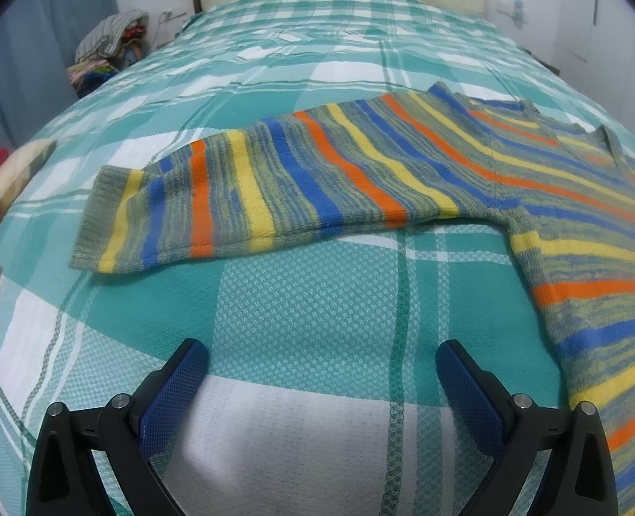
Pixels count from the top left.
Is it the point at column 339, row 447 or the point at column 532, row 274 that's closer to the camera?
point at column 339, row 447
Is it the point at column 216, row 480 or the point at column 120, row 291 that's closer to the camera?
point at column 216, row 480
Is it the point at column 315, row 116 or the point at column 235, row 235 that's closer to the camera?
point at column 235, row 235
